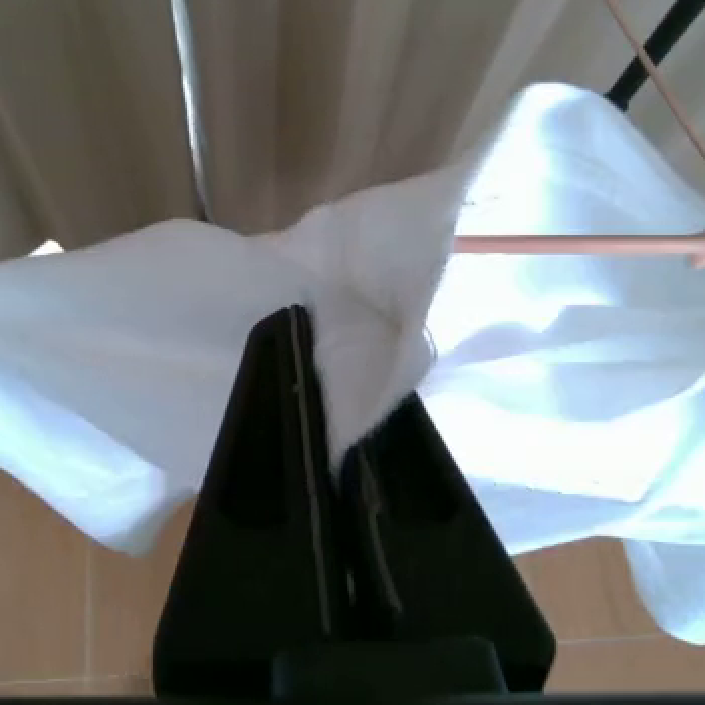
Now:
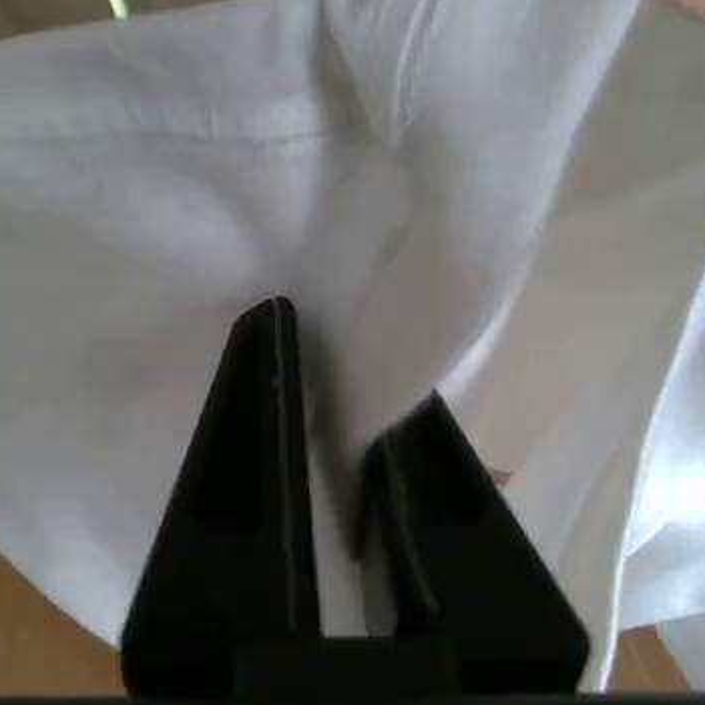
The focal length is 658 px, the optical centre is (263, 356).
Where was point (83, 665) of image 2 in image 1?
[15, 510]
